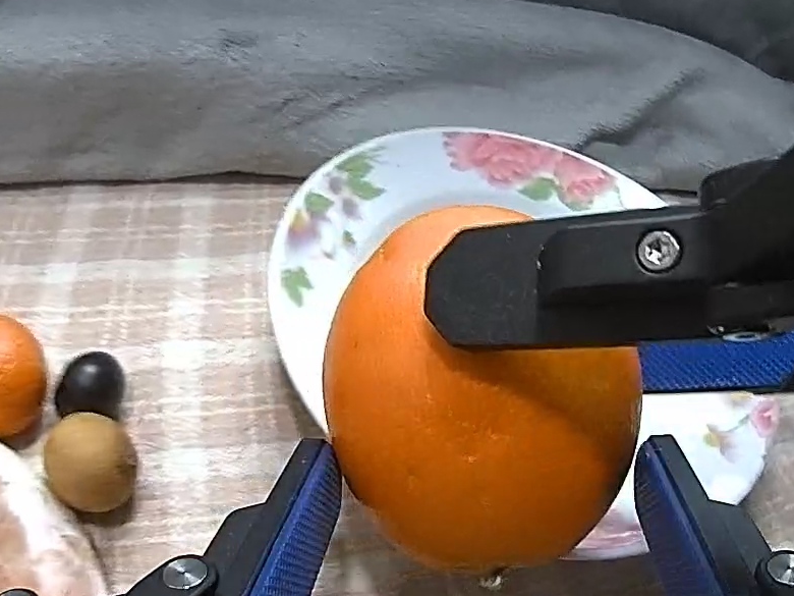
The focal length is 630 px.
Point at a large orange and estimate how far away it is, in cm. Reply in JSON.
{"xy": [483, 457], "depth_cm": 10.1}
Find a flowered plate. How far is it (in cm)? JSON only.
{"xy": [376, 186], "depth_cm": 22.7}
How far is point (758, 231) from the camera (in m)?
0.06
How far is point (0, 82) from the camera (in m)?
0.17
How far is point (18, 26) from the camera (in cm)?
17.1
